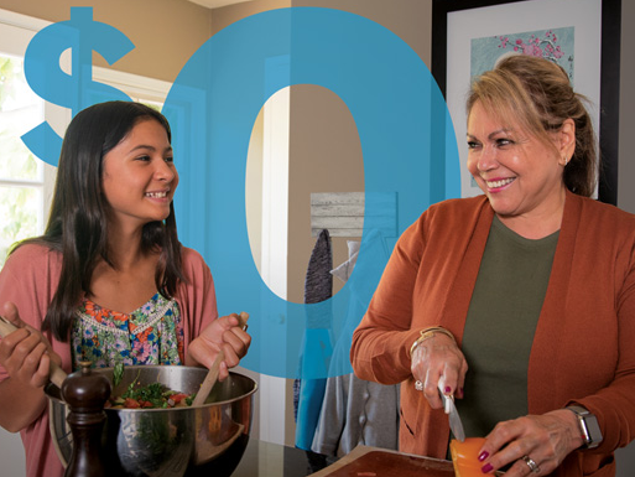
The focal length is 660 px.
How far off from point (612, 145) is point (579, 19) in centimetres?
39

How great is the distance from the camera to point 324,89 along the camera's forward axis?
2440 millimetres

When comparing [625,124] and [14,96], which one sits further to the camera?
[14,96]

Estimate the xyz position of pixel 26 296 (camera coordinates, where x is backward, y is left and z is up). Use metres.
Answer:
(-1.29, 0.57, -0.11)

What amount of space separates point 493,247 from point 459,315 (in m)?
0.18

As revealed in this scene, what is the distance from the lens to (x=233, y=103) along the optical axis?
12.4ft

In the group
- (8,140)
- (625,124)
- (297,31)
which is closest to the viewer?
(625,124)

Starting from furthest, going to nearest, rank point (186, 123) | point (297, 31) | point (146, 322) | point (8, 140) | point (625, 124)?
point (186, 123) > point (8, 140) > point (297, 31) > point (625, 124) > point (146, 322)

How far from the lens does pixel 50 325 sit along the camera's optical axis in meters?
1.25

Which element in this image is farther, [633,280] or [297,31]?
[297,31]

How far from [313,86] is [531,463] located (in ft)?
5.70

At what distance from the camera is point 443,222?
153 centimetres

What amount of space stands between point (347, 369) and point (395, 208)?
0.61 m

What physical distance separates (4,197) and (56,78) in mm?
608

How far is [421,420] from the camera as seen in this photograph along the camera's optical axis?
141 cm

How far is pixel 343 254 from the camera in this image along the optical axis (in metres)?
2.39

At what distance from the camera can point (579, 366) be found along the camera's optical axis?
1.30 metres

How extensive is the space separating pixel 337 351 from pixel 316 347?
0.18 meters

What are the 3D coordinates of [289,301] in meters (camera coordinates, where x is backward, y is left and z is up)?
(-2.54, 0.11, -0.24)

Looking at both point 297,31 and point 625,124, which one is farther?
point 297,31

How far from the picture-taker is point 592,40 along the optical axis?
1919mm

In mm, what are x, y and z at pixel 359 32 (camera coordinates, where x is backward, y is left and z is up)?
(-2372, -151, 735)

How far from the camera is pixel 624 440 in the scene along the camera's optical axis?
3.74ft
